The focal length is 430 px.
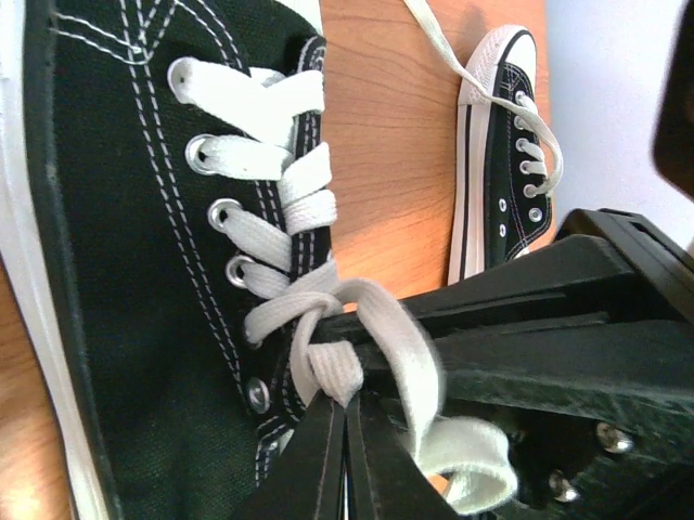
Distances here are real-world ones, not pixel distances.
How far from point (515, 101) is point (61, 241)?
0.303 metres

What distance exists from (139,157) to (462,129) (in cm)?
25.8

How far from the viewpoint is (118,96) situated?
89 mm

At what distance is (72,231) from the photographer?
0.282 ft

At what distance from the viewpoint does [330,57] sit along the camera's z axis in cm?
19.3

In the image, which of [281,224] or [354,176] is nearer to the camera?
[281,224]

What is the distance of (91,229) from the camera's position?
0.290 feet

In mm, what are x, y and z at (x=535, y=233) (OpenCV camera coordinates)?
(138, -21, 304)

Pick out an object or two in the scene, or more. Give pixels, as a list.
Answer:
- white lace (328, 369)

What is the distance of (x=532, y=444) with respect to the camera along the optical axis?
0.104 meters

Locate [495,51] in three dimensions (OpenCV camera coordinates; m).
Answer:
(0.110, -0.152, 0.304)

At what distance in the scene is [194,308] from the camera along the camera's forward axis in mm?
107

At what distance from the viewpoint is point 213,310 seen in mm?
110

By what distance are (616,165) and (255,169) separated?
645 mm

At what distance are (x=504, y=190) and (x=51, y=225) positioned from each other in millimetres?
275

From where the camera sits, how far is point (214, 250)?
4.26 inches

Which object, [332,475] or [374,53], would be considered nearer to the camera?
[332,475]
